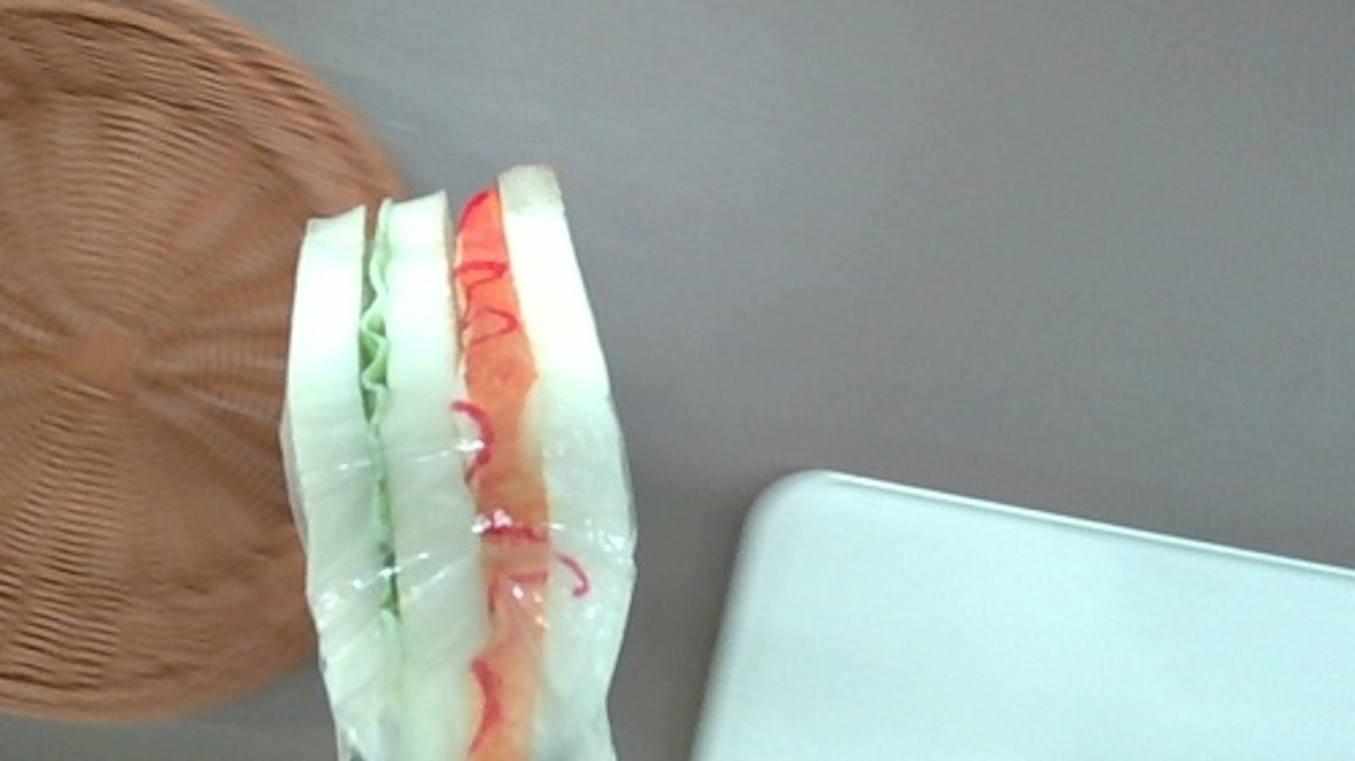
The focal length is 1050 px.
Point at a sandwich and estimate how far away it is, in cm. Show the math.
Location: (462, 562)
Edges: (315, 636), (633, 591)
Apparent size = sqrt((633 - 315)^2 + (636 - 591)^2) = 321 px
Actual size: about 4.3 cm
Distance from the camera = focal length * actual size / apparent size = 1050 * 4.3 / 321 = 14.1 cm
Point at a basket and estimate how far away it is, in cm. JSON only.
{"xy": [6, 349], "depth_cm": 44.7}
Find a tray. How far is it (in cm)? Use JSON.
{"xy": [1056, 754], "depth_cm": 49.4}
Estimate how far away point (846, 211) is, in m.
0.460
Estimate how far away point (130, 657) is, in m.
0.442
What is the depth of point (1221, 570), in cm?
48.5
